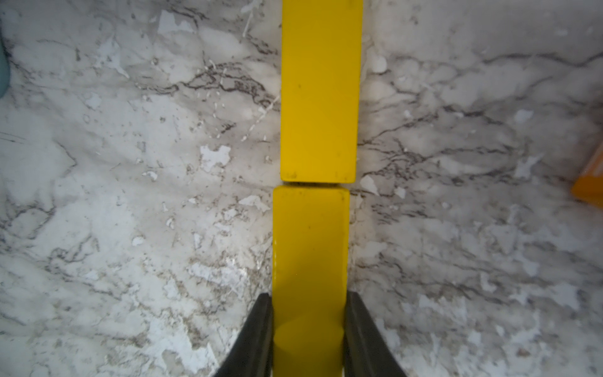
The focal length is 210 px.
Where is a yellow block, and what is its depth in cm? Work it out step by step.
Pixel: (311, 214)
Edge pixels: (272, 281), (346, 282)
Size in pixels = √((346 - 272)² + (282 - 281)²) = 74 px
Real size ≈ 2.8 cm
Depth = focal length · real size / size in pixels = 210 · 2.8 / 74 = 7.9 cm
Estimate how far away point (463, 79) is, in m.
0.087
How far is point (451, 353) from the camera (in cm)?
9.7
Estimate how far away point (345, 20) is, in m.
0.076
